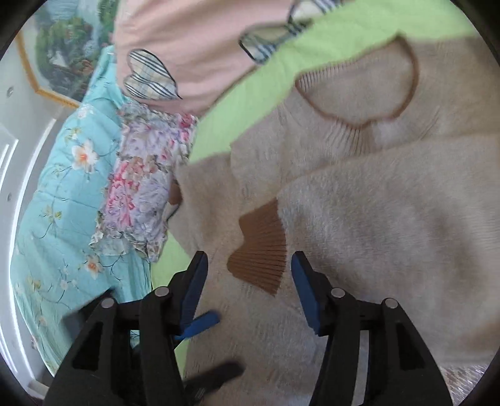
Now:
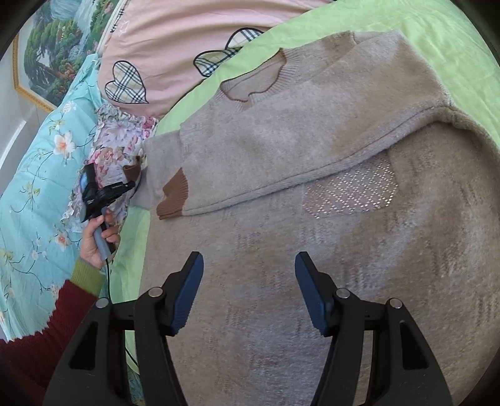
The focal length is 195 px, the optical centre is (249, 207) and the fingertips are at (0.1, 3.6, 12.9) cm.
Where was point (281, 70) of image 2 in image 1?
[416, 80]
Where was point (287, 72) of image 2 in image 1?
[428, 88]
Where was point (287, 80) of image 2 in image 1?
[433, 104]
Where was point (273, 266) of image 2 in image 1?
out of view
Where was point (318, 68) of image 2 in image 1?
[479, 98]
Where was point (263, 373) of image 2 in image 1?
out of view
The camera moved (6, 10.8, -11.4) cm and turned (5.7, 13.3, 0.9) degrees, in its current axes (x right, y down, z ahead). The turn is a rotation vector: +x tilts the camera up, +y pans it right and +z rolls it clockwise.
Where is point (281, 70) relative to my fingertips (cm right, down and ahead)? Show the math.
Match in image 1: (416, 80)
Lens distortion: too large to triangulate
Estimated depth ≈ 23.2 cm
Right of the camera ≈ 4.7 cm
Down from the camera ≈ -20.3 cm
Offset = (right, down, depth) - fingertips = (4.7, -20.3, 23.2) - (0.1, 3.6, 12.9) = (4.6, -23.9, 10.3) cm
Between the fingers? no
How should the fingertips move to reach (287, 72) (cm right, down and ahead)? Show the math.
Match in image 1: (428, 88)
Lens distortion: too large to triangulate
Estimated depth ≈ 22.5 cm
Right of the camera ≈ 5.4 cm
Down from the camera ≈ -19.3 cm
Offset = (right, down, depth) - fingertips = (5.4, -19.3, 22.5) - (0.1, 3.6, 12.9) = (5.3, -22.9, 9.6) cm
Between the fingers? no
